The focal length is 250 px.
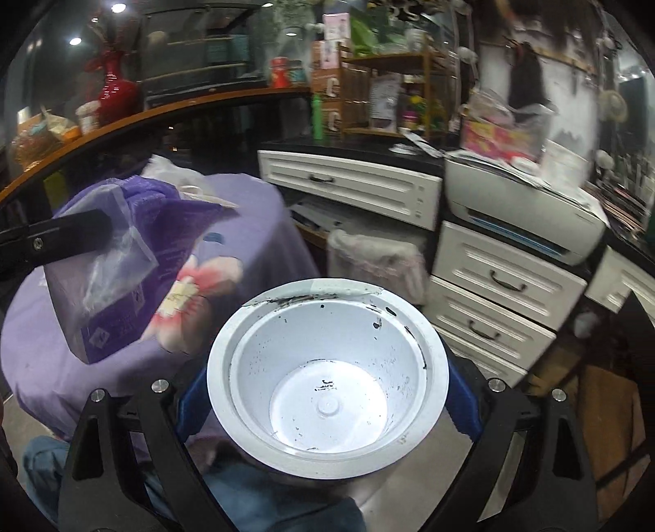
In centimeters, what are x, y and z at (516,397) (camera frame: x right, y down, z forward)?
(6.4, 4.5, 5.8)

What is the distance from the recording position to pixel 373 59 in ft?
2.044

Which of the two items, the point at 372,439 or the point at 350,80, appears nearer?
the point at 372,439

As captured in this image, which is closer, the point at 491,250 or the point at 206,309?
the point at 206,309

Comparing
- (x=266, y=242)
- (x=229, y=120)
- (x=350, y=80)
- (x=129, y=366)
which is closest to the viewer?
(x=129, y=366)

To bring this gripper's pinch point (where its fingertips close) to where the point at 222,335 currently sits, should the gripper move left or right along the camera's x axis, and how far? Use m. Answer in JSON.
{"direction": "left", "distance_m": 0.045}

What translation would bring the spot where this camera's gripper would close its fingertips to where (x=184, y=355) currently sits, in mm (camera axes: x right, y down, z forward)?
(-142, 52, 77)

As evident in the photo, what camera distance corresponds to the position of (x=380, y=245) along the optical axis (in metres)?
0.754

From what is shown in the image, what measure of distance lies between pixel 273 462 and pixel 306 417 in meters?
0.037

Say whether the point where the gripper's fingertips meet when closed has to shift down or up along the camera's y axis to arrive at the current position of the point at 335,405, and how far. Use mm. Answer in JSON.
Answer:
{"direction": "down", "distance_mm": 25}

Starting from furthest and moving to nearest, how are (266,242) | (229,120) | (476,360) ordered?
(229,120) → (476,360) → (266,242)

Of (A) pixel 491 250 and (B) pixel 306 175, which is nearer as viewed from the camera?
(A) pixel 491 250

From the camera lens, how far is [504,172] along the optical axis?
39.6 cm

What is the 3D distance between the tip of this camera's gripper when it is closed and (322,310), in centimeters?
2.2

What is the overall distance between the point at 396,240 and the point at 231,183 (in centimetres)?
50.7

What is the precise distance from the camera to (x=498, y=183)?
41.2 centimetres

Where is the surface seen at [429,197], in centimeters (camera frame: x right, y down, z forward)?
(25.6, -16.9, 58.3)

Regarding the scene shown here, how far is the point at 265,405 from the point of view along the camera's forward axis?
0.097m

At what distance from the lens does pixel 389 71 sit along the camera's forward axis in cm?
72.4

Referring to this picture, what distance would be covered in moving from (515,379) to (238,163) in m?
1.929

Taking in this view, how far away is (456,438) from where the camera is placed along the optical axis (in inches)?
24.46

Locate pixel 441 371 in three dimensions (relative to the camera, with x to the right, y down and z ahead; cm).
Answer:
(4.3, 4.1, 8.3)

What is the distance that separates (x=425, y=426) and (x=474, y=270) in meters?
0.629

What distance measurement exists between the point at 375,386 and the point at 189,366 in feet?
0.271

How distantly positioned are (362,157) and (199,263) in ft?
1.837

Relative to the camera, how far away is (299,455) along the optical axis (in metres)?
0.063

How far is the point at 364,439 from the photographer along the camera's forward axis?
8.5 centimetres
